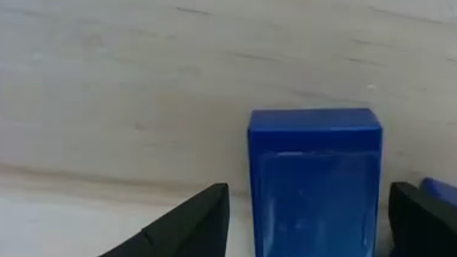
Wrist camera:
- Euclidean distance to the blue box at (314, 147) from fingertips: 2.0cm.
